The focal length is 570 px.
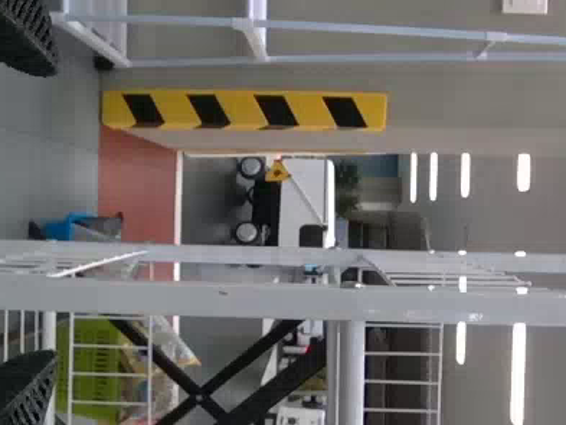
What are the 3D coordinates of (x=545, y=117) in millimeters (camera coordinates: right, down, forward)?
(693, -252, 1492)

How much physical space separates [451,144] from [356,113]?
54.8 cm

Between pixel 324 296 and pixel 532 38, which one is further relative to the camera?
pixel 532 38

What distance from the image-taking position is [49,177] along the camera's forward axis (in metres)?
1.448

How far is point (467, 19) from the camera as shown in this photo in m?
1.510

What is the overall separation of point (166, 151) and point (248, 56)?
782mm

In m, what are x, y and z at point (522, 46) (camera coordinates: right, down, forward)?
(0.628, -0.436, 1.480)

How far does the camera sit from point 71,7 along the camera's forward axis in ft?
4.361

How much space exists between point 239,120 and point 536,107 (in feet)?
2.596

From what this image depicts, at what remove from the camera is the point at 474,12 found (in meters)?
1.508

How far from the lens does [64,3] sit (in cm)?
130.5

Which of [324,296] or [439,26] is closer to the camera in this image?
[324,296]

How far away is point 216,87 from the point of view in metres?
1.578

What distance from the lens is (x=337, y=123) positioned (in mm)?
1543

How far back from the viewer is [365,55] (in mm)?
1408

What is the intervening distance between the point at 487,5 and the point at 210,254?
4.233ft

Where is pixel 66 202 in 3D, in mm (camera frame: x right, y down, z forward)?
(-587, -28, 1534)

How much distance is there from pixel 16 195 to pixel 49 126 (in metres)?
0.216

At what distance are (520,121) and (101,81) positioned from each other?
3.843ft

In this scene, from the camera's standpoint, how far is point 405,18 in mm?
1525
